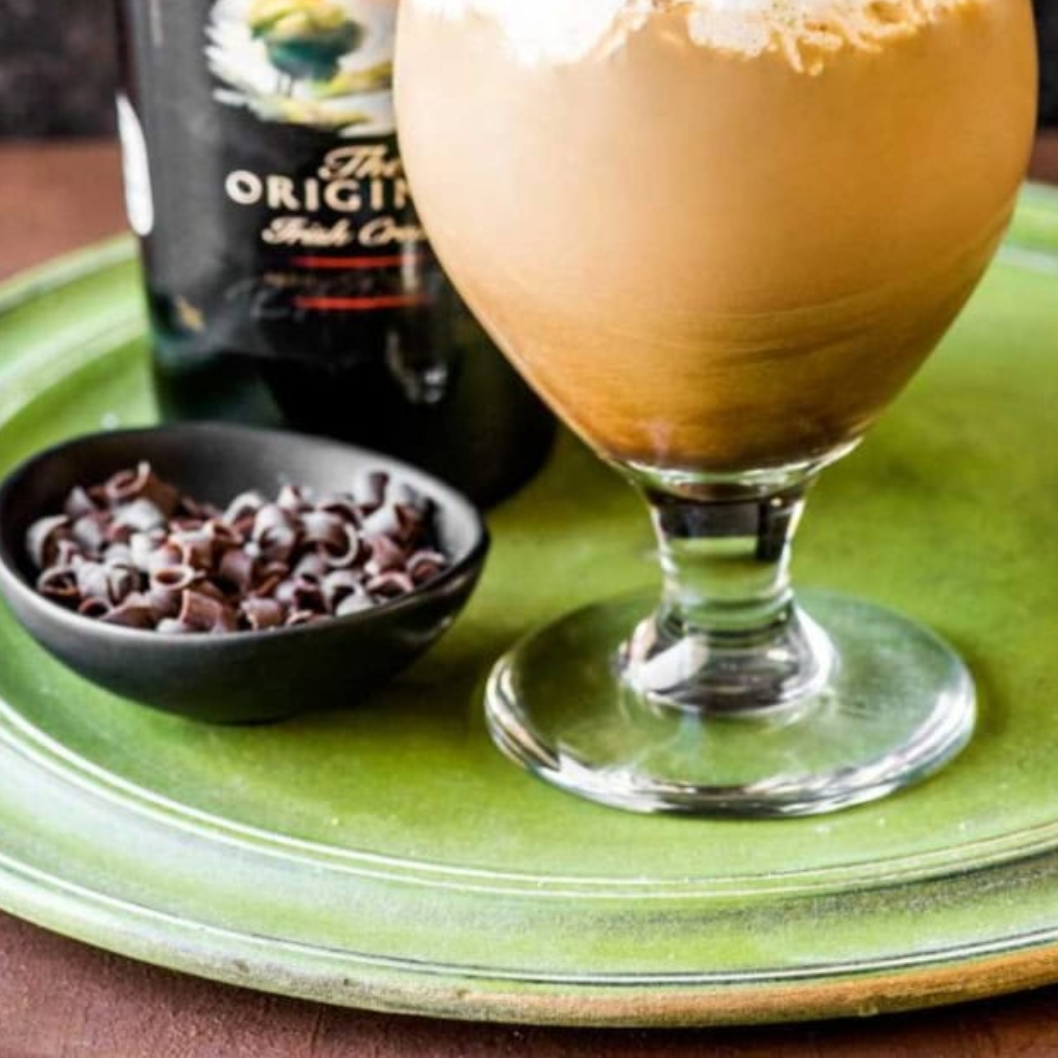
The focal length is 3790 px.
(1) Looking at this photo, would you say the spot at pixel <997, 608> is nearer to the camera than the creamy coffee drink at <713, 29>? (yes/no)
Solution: no
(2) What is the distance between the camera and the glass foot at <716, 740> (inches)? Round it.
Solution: 25 in
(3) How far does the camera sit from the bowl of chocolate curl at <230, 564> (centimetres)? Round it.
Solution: 64 cm
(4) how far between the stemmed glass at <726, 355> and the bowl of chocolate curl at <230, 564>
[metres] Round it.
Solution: 0.10 m
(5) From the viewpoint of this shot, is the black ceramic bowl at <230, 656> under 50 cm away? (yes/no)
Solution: no
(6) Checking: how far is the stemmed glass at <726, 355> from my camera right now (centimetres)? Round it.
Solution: 59 cm
